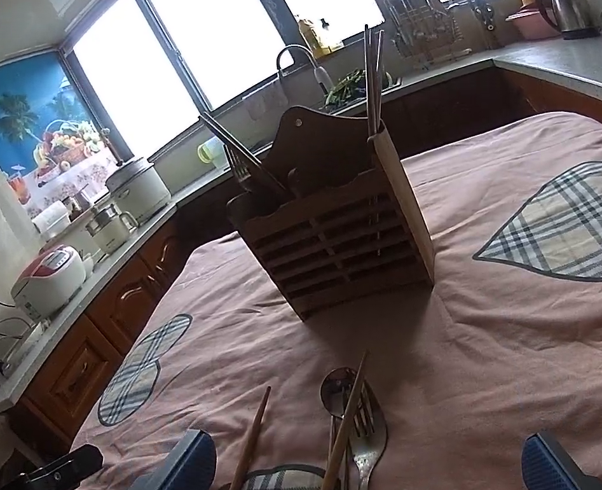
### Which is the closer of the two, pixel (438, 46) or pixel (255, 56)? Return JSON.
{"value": "pixel (438, 46)"}

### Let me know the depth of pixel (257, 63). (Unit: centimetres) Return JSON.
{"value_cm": 211}

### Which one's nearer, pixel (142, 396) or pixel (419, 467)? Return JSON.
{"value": "pixel (419, 467)"}

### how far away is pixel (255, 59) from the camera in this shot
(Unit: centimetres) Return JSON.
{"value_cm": 210}

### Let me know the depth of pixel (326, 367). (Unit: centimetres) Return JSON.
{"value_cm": 31}

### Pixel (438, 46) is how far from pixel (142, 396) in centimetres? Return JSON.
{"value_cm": 170}

